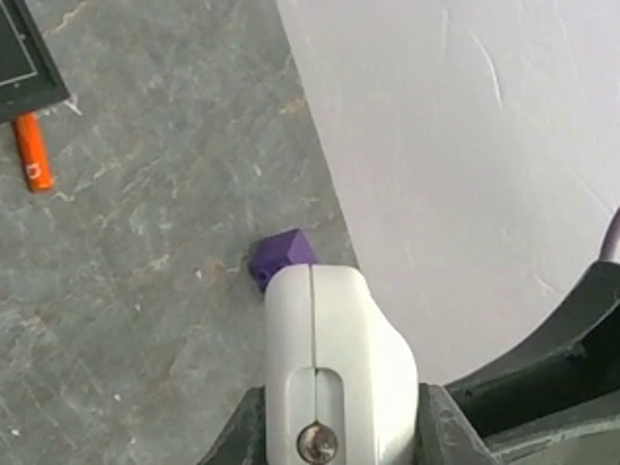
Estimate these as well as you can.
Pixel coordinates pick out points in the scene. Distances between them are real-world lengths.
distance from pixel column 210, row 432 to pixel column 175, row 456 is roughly 4 cm
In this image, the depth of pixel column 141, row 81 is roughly 54 cm.
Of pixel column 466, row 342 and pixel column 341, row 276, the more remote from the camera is pixel column 466, row 342.
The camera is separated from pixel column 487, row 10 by 76 cm.
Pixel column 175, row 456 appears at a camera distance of 46 cm.
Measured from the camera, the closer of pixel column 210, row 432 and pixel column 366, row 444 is pixel column 366, row 444.
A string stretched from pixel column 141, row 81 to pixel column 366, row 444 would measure 47 cm.
